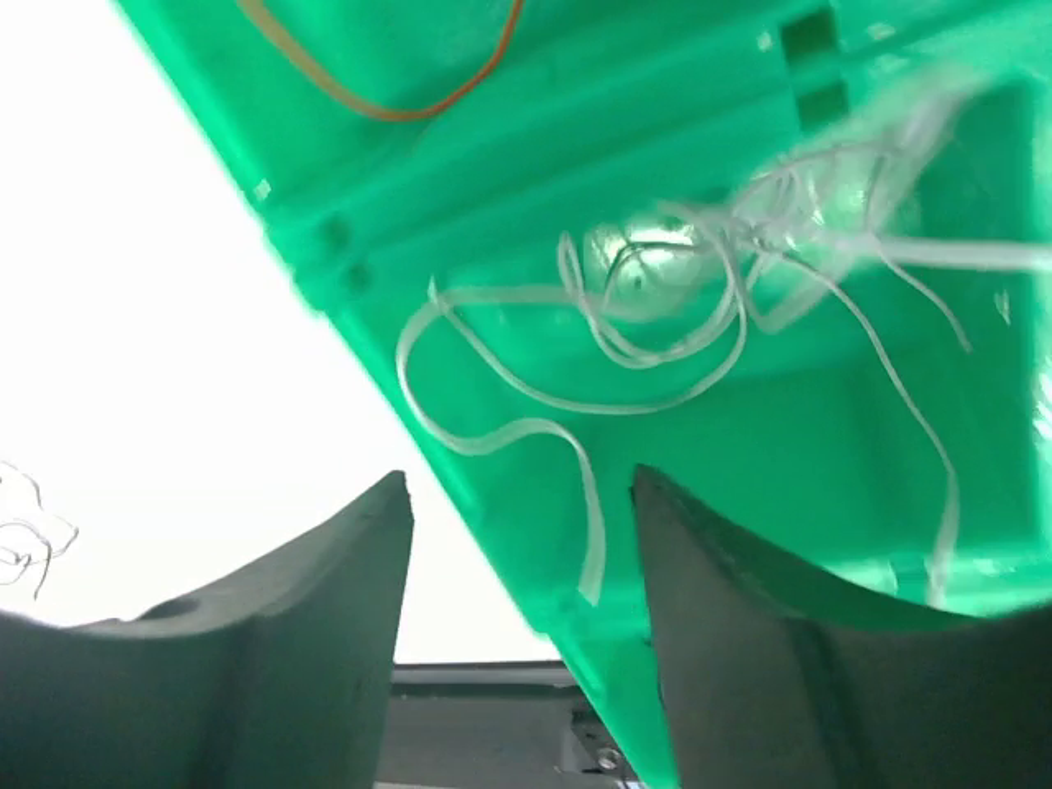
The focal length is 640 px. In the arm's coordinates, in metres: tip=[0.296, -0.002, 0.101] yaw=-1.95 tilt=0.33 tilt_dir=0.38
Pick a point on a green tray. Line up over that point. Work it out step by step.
Green tray: pixel (541, 198)
Spot straight below the gripper: (582, 307)
Offset right in the picture ≈ 0.002 m
Offset up in the picture ≈ 0.062 m
Picture right, in the arm's axes = (cos(yaw), sin(yaw)) = (cos(-1.95), sin(-1.95)) = (-0.370, -0.929)
Picture up, in the arm's axes = (-sin(yaw), cos(yaw)) = (0.929, -0.370)
Move = offset right · picture right + offset up · picture up = 0.002 · (-0.370, -0.929) + 0.062 · (0.929, -0.370) = (0.057, -0.025) m
Target = tip + move = (0.296, -0.002) + (0.057, -0.025) = (0.353, -0.027) m
Distance to move = √(0.057² + (-0.025)²) = 0.062 m
Lined up already (within 0.02 m)? 0.062 ≥ 0.02, so no
